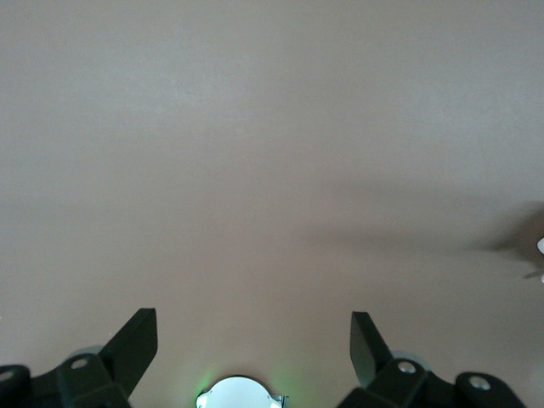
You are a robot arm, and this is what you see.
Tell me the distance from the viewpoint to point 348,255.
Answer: It's about 62.1 centimetres away.
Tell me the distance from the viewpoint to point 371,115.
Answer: It's about 56.5 centimetres away.
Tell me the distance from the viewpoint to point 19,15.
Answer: It's about 55.2 centimetres away.
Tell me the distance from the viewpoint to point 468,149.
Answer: It's about 57.0 centimetres away.
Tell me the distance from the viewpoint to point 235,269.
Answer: It's about 63.7 centimetres away.
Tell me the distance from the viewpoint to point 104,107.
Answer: It's about 58.0 centimetres away.
